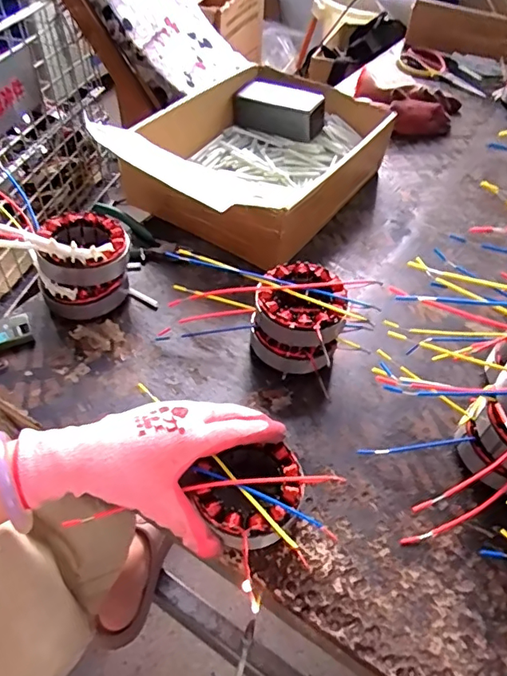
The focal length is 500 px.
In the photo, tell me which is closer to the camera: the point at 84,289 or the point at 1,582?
the point at 1,582

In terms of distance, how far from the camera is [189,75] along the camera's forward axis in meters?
1.202

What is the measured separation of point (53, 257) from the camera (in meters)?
0.471

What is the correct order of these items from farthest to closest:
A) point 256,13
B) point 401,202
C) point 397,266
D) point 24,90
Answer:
point 256,13
point 24,90
point 401,202
point 397,266

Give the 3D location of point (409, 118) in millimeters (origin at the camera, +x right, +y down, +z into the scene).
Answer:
(253, -356, 810)

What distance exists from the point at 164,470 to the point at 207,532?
0.057m

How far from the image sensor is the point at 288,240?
0.575 m

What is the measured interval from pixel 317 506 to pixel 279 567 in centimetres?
5.8

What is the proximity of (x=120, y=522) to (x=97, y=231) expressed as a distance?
301mm

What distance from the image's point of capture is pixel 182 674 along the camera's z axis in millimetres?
800

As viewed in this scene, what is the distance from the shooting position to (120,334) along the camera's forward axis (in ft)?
1.710

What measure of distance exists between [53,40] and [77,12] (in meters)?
0.079

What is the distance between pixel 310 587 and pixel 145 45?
116.9cm

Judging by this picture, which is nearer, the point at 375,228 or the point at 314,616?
the point at 314,616

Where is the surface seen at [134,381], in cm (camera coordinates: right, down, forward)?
(-11.3, 4.2, 48.1)

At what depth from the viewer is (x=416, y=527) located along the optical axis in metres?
0.406

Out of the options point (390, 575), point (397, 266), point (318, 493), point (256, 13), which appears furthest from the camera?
point (256, 13)

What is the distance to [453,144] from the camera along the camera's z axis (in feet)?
2.712

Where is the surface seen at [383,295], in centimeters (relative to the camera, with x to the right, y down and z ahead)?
(14.9, -4.9, 57.7)

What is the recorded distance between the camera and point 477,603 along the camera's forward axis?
0.370 metres

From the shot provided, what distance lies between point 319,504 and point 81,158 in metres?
1.201

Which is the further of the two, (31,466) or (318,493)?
(318,493)

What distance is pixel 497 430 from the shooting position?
15.48 inches
